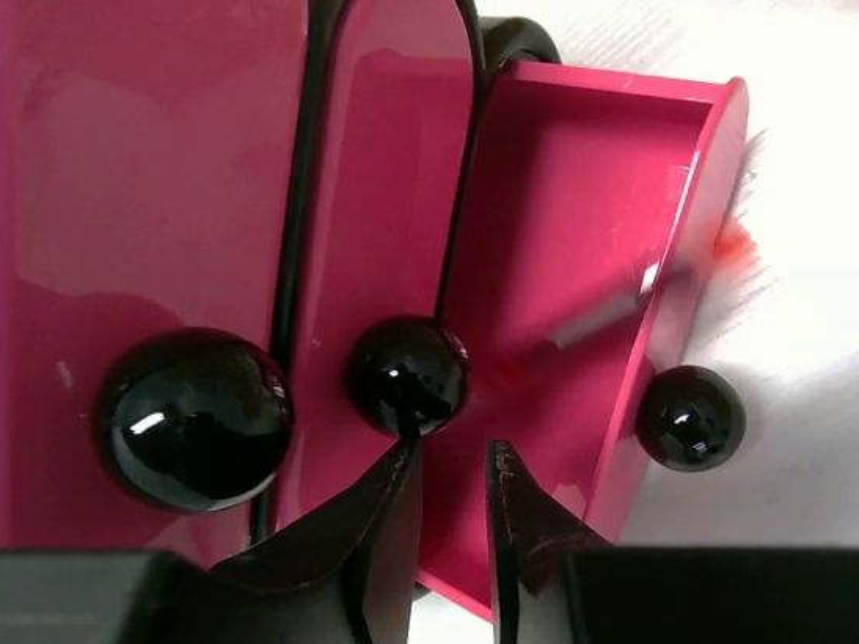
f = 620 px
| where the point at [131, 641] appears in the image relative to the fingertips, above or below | Below. |
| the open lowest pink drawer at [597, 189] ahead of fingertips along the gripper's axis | 9 centimeters. |
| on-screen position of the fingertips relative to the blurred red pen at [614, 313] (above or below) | Below. |
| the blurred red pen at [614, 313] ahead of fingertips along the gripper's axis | 6 centimeters. |
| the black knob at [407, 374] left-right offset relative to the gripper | Left by 1 centimeter. |
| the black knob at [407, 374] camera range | 14 centimeters. |
